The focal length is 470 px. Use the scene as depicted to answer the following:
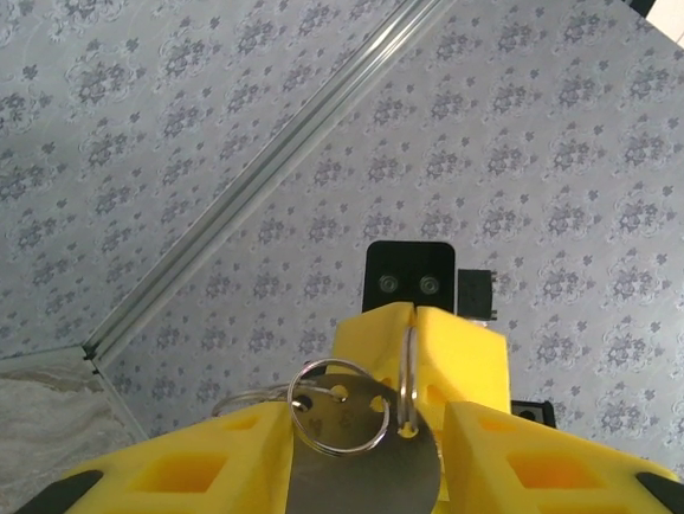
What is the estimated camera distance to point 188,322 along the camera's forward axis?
2.587ft

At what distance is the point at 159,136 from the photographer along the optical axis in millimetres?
542

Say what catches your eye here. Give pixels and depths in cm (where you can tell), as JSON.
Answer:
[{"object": "silver split ring", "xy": [310, 431]}, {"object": "flat metal tag", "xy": [357, 476], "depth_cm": 10.5}]

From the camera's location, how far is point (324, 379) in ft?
0.348

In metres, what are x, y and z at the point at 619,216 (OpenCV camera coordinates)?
(0.363, -0.053, 0.588)

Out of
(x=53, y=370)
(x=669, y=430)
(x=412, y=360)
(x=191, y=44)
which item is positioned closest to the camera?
(x=412, y=360)

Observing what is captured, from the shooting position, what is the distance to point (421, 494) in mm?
109

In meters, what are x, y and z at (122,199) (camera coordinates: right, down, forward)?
(-0.274, -0.072, 0.587)

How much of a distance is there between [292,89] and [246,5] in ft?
0.555

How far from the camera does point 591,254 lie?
0.599 m

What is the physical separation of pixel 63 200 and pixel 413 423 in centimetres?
53.6

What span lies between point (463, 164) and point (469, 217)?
77 mm

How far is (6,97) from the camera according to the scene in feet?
1.277

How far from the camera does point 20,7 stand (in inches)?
13.58

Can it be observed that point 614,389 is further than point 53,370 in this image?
No

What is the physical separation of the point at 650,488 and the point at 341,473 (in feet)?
0.208

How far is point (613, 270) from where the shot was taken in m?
0.589

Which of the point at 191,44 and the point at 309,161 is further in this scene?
the point at 309,161
